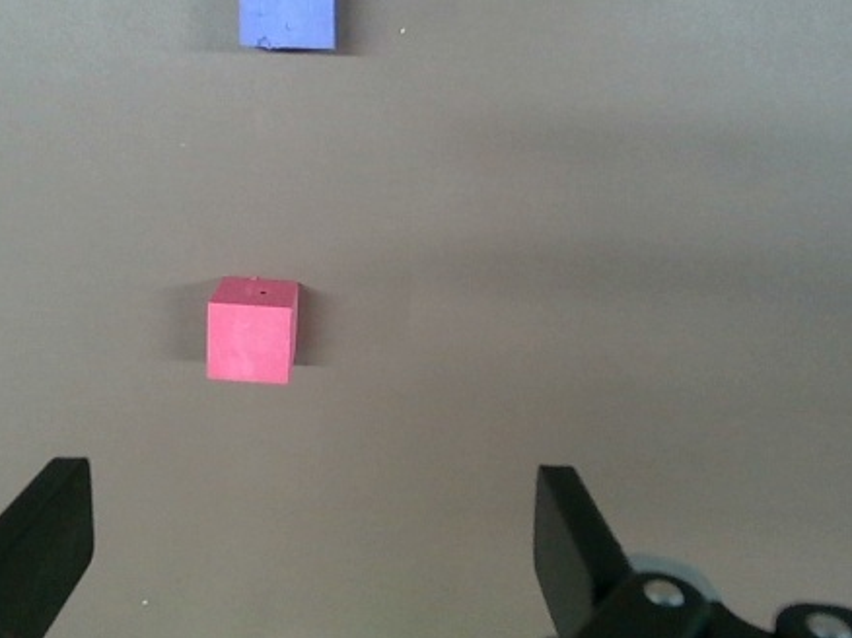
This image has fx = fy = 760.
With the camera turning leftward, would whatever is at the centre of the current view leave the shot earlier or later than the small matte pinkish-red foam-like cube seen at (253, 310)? Earlier.
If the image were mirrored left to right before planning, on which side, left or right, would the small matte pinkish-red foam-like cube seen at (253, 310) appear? Right.
